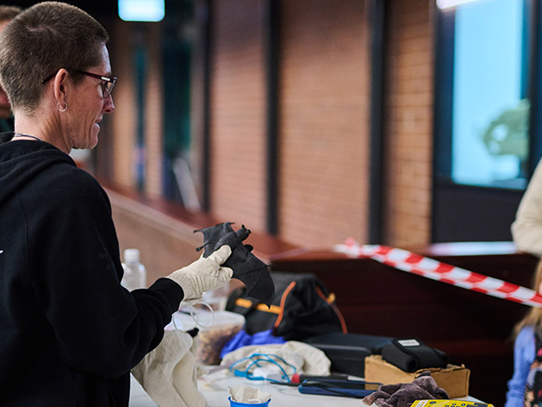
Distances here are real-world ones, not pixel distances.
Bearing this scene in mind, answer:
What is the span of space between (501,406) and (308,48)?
4582 mm

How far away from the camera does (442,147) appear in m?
5.64

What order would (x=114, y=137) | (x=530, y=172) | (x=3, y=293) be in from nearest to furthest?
(x=3, y=293)
(x=530, y=172)
(x=114, y=137)

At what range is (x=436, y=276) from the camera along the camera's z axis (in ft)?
11.2

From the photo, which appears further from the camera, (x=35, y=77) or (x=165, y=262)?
(x=165, y=262)

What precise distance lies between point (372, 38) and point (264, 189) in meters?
2.78

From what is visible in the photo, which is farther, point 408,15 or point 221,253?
point 408,15

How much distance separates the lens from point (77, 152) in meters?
16.3

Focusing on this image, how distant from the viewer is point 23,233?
1.44 m

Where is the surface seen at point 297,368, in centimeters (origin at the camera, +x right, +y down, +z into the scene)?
(8, 49, 241)

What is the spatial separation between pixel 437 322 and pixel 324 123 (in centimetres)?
384

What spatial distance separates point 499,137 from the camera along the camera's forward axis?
204 inches

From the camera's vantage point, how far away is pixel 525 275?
3.75 m

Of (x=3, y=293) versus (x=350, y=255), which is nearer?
(x=3, y=293)

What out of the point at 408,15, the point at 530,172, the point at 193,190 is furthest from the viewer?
the point at 193,190

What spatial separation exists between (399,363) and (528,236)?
1.50 m

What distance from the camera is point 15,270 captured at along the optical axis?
144 centimetres

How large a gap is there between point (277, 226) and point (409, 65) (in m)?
3.03

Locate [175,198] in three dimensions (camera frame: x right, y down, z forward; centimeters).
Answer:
(-145, -7, 1241)

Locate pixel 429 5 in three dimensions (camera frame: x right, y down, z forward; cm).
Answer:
(108, -135, 562)

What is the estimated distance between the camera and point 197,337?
2071mm

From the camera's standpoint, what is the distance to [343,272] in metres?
3.48

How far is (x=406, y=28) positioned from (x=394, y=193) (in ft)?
3.97
